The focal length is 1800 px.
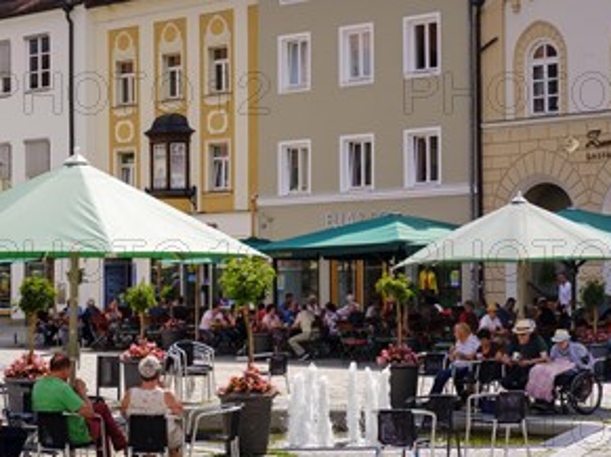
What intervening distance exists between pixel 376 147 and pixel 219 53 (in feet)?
20.8

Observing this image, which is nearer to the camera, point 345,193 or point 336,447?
point 336,447

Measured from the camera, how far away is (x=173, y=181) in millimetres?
49044

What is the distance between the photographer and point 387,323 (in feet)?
119

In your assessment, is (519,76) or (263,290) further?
(519,76)

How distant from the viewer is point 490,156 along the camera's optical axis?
42426mm

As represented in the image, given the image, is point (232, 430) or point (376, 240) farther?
point (376, 240)

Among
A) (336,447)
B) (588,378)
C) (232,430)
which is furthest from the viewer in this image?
(588,378)

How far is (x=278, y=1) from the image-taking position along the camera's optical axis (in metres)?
46.7

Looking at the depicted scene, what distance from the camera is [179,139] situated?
48669 millimetres

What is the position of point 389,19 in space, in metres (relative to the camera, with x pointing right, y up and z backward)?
(2.05, 5.10, -44.12)

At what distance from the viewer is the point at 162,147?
4921 centimetres

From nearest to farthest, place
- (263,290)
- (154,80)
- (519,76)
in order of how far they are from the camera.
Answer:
(263,290) < (519,76) < (154,80)

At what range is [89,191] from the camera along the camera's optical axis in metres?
17.9

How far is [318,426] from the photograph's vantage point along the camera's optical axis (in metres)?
19.2

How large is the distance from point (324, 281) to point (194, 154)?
596 centimetres

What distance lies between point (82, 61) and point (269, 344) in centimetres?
1883

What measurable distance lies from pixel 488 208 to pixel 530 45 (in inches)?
155

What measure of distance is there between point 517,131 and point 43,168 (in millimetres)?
16774

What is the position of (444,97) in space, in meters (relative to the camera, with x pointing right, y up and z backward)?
(3.29, 3.12, -43.12)

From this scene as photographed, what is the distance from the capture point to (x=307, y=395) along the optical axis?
19.2 m

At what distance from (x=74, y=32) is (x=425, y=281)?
15383mm

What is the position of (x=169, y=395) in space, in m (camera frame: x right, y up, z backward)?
(-1.20, -1.47, -15.86)
